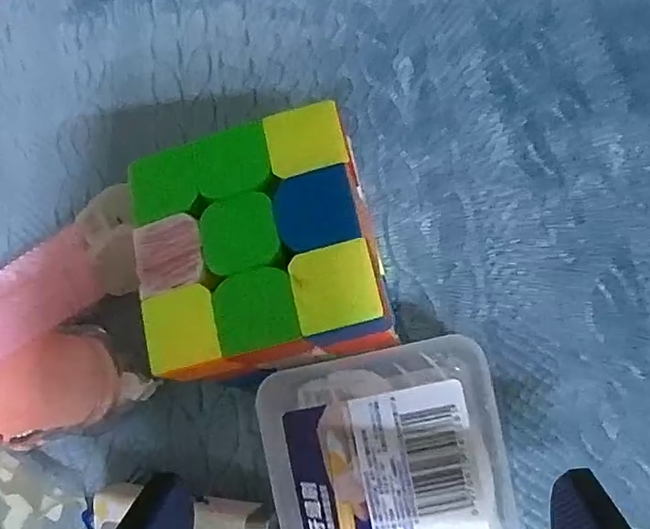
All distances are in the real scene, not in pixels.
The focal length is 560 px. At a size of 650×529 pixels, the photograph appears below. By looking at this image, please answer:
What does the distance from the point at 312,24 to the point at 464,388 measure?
0.470 ft

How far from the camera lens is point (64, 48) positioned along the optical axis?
0.22 meters

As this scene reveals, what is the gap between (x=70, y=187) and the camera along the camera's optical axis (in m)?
0.20

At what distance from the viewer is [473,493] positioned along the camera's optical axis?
0.12m

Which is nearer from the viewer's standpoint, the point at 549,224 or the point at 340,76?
the point at 549,224

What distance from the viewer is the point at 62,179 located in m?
0.20

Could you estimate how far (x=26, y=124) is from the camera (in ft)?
0.71

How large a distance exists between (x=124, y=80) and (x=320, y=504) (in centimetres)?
17.5

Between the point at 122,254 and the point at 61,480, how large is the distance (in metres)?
0.09

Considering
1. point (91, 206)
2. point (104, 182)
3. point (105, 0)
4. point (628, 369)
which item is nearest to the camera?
point (628, 369)

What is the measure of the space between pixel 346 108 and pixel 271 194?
0.07 meters

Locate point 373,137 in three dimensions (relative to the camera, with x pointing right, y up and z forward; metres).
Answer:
(0.015, 0.041, 0.181)

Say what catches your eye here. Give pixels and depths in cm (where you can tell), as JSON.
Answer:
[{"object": "colour cube", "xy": [257, 250], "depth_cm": 12.4}, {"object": "pink brush", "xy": [1, 323], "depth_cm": 15.7}, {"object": "clear labelled plastic box", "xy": [403, 515]}]

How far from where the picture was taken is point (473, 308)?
16.1cm

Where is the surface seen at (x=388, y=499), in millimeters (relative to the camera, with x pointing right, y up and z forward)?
(14, -54, 123)

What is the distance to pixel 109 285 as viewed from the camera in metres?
0.17

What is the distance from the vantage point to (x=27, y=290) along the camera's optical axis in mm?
159

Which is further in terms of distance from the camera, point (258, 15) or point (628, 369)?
point (258, 15)
